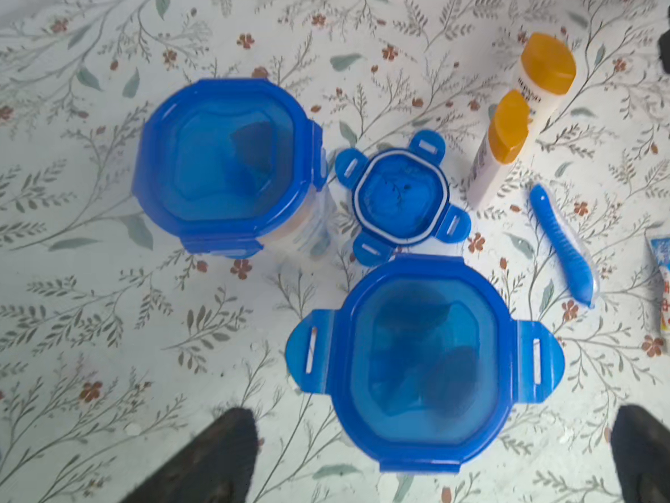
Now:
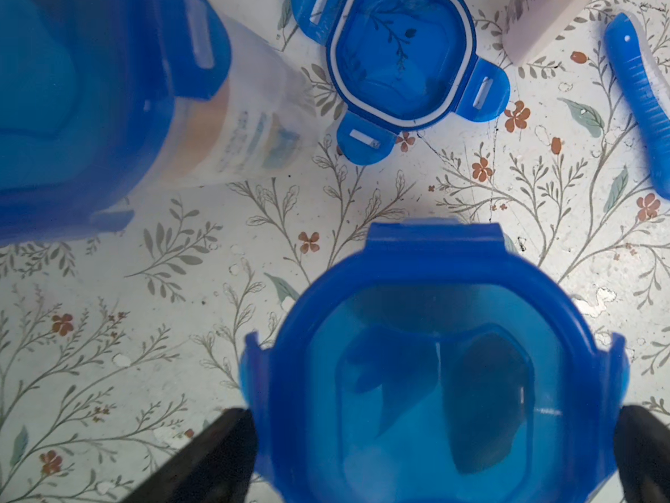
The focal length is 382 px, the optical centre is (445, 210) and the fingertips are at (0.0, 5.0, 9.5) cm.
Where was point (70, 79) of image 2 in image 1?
[257, 176]
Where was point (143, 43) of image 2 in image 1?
[306, 160]
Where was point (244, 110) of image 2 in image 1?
[317, 210]
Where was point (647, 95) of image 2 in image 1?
[558, 231]
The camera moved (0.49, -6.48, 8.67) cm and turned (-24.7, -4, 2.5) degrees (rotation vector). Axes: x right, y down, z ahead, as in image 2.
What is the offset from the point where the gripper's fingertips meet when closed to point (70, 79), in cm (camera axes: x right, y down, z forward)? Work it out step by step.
Match in image 1: (257, 176)
Lens distortion: small
Without the rotation = (257, 176) rotated by (24.7, 4, -2.5) degrees = (261, 5)
Parallax in x = 261 − 70 = 191 px
Pixels from centre = 261 − 445 = -184 px
Depth = (focal length × move right − pixels from centre × move ahead) / parallax = (382 × 0.49 − (-184) × 8.67) / 191 = (187.18 − (-1595.28)) / 191 = 1782.46 / 191 = 9.3 cm
Right of the camera ≈ -9.1 cm
Down from the camera ≈ -3.0 cm
Offset = (right, down, depth) − fingertips = (-9.1, -3.0, 9.3) − (0.0, 5.0, 9.5) = (-9.1, -8.0, -0.2) cm
Between the fingers? no
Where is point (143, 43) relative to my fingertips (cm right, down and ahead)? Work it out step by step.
Match in image 1: (306, 160)
Lens distortion: small
Without the rotation = (306, 160) rotated by (24.7, 4, -2.5) degrees = (310, -19)
Parallax in x = 310 − 143 = 167 px
Pixels from centre = 310 − 445 = -135 px
Depth = (focal length × move right − pixels from centre × move ahead) / parallax = (382 × 0.49 − (-135) × 8.67) / 167 = (187.18 − (-1170.45)) / 167 = 1357.63 / 167 = 8.1 cm
Right of the camera ≈ -6.4 cm
Down from the camera ≈ -3.3 cm
Offset = (right, down, depth) − fingertips = (-6.4, -3.3, 8.1) − (0.0, 5.0, 9.5) = (-6.4, -8.3, -1.4) cm
Between the fingers? no
